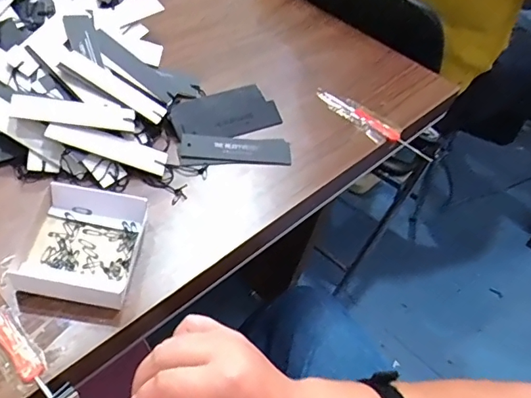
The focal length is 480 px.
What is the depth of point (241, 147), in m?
0.549
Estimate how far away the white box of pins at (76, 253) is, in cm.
44.6
